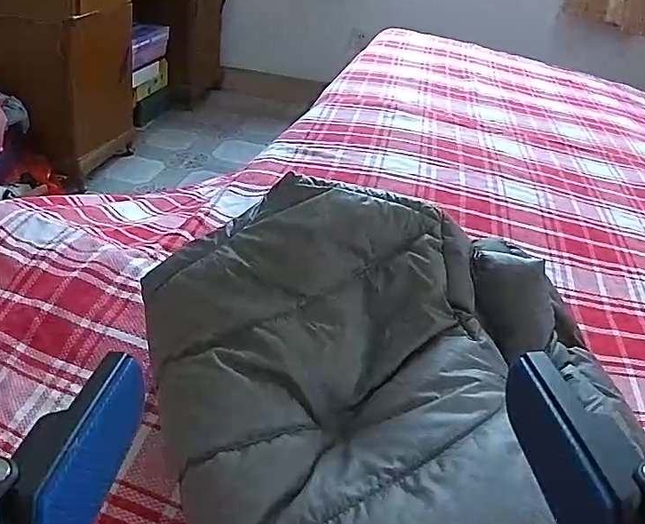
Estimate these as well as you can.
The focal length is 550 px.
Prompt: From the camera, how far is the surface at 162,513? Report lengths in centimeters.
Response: 28.5 cm

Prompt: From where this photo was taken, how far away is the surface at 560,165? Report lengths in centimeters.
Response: 76.4 cm

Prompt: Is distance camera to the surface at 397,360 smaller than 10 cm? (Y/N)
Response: N

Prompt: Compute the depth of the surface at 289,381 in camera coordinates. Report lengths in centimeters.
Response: 25.2 cm

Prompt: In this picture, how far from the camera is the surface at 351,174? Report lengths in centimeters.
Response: 64.3 cm

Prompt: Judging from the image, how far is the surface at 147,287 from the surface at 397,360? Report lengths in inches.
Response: 5.5 in

